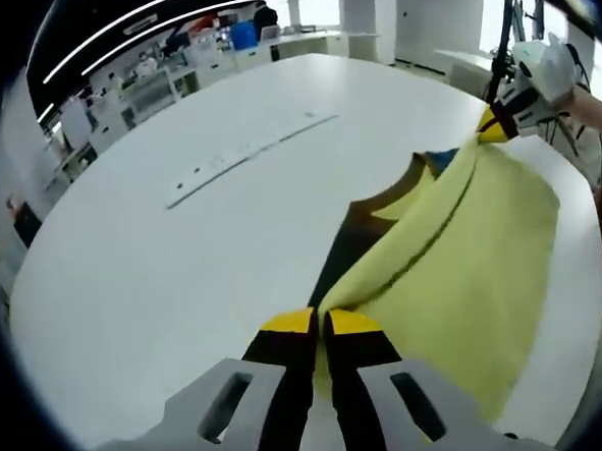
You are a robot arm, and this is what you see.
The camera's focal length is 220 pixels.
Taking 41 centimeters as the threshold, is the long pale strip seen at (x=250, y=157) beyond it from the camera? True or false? false
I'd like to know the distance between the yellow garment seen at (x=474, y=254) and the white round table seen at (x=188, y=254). 26.2 centimeters
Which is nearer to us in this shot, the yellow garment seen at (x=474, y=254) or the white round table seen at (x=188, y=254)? the yellow garment
